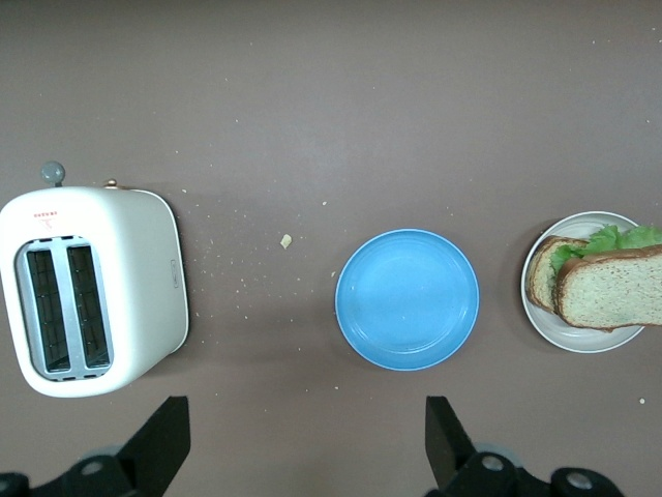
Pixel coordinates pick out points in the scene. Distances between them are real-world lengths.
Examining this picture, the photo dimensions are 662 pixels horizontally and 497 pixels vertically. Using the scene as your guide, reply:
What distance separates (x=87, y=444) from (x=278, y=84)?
59.1 cm

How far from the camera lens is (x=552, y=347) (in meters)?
0.578

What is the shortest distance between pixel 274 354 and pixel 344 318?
0.117 meters

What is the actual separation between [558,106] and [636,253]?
0.220 meters

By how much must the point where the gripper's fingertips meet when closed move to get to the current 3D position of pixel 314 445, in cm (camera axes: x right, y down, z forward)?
(-1.8, 22.3, 42.7)

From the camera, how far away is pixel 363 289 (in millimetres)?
564

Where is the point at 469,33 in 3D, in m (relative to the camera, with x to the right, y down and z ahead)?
(0.183, -0.297, 0.539)

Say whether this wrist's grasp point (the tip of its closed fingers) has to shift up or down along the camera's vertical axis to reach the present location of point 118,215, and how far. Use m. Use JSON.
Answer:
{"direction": "up", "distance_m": 0.101}

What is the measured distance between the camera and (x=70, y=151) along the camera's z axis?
0.552m

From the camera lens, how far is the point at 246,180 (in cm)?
55.6

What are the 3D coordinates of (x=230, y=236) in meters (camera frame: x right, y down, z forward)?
(-0.146, -0.023, 0.563)

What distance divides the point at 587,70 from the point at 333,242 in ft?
1.376

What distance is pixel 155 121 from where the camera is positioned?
1.798 ft

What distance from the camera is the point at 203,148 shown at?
0.552 meters

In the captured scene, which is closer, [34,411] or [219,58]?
[219,58]

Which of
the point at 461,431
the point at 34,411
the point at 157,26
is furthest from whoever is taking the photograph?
the point at 34,411

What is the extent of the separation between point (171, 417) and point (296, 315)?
1.448 feet

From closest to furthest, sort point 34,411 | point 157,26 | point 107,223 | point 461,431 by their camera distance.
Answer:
1. point 461,431
2. point 107,223
3. point 157,26
4. point 34,411

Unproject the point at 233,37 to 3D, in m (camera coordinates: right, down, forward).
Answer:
(-0.137, -0.291, 0.538)

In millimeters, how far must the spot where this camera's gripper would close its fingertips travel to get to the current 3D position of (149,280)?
349

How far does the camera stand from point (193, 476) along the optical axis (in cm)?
59.5

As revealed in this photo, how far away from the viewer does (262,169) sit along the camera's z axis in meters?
0.554

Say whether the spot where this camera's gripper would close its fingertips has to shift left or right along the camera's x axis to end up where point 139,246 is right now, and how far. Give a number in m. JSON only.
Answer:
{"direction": "left", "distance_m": 0.203}

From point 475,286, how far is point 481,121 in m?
0.227

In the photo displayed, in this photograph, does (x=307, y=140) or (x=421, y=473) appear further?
(x=421, y=473)

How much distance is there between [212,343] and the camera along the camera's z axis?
1.892 feet
